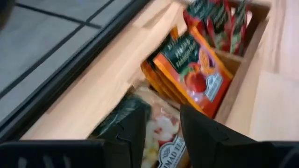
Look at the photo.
The pale sachet @ (160,137): lateral and vertical shift needed to align the TCP? Report lengths in mm.
2 mm left and 23 mm down
